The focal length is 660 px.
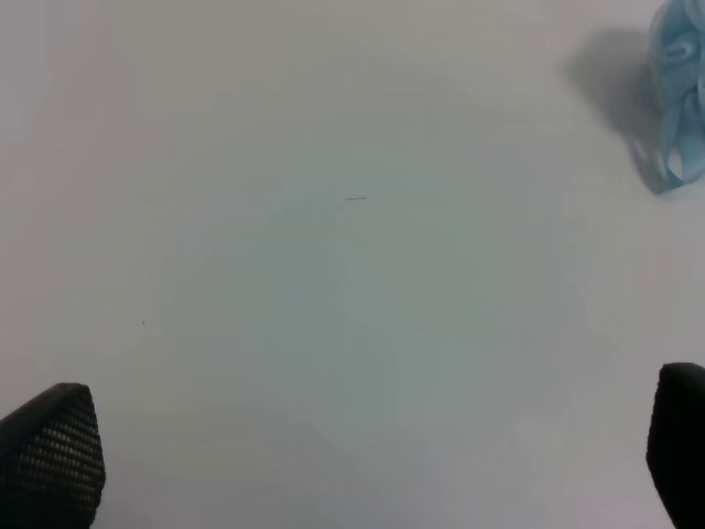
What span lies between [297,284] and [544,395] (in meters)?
0.14

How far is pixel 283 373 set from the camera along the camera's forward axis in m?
0.35

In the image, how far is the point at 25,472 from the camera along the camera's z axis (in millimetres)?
99

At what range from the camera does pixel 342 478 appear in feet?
1.07

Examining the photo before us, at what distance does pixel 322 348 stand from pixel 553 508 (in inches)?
5.40

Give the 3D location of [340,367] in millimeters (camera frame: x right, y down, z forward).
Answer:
(-5, 53, 354)

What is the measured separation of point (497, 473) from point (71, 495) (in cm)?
24.8

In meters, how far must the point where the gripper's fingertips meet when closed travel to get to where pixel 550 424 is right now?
0.24

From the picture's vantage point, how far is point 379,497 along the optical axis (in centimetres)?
32.0

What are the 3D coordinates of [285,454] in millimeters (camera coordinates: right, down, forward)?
(-32, 93, 335)

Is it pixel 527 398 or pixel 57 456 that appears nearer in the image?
pixel 57 456

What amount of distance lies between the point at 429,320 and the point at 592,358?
8.6 cm

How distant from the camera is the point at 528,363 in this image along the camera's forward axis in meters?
0.35

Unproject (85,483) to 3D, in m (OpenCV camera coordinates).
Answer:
(-0.046, 0.037, 0.117)

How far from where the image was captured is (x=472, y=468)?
32.4 cm

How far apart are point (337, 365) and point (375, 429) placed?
3.9cm

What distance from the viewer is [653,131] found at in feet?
1.27

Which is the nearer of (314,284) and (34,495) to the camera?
(34,495)

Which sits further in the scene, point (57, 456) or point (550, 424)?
point (550, 424)

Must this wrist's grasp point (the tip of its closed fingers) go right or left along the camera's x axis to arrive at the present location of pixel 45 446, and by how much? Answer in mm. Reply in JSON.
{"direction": "left", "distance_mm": 52}

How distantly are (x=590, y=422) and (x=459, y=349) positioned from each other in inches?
2.86

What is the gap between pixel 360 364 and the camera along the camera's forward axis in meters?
0.35

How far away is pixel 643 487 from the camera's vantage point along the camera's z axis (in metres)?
0.31

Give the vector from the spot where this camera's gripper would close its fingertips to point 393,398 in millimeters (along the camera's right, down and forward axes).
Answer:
(18, 37, 225)

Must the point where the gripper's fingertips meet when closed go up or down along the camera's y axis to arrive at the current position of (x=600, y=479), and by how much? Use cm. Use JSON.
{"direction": "down", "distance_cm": 6.8}
